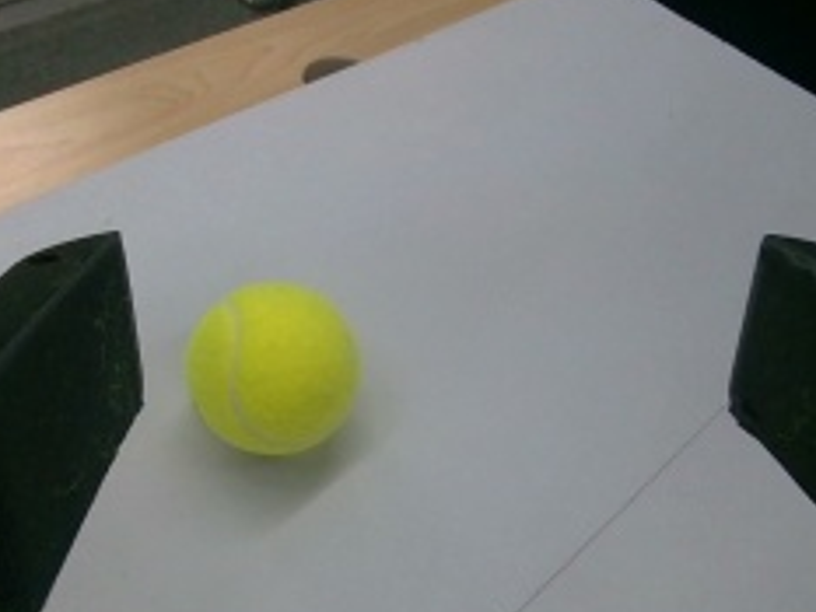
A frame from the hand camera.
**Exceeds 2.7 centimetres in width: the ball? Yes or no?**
Yes.

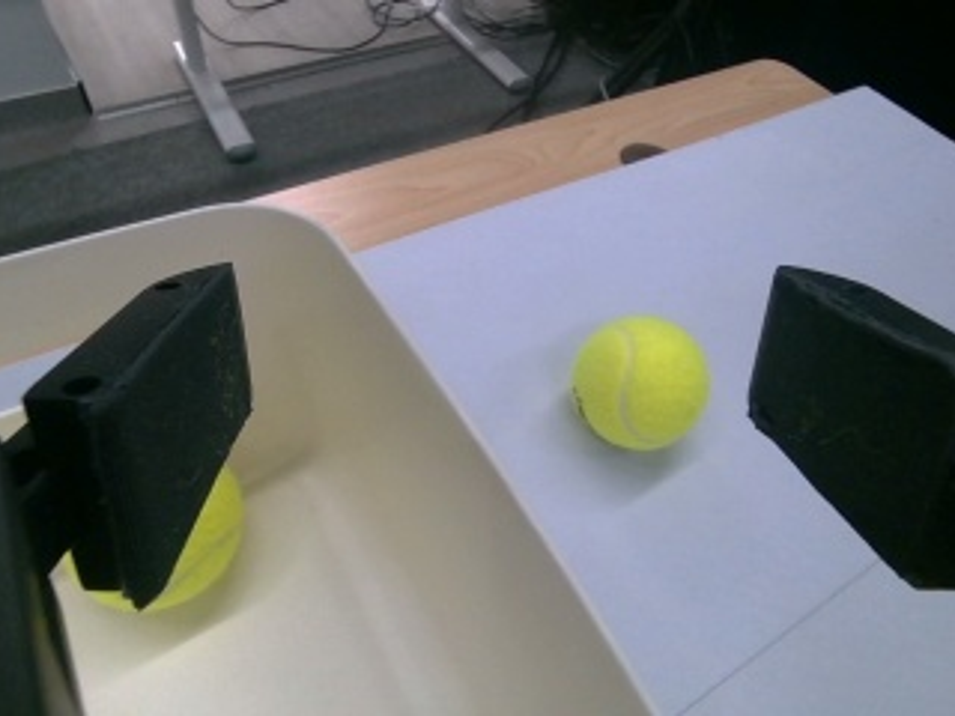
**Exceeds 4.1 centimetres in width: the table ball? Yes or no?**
Yes.

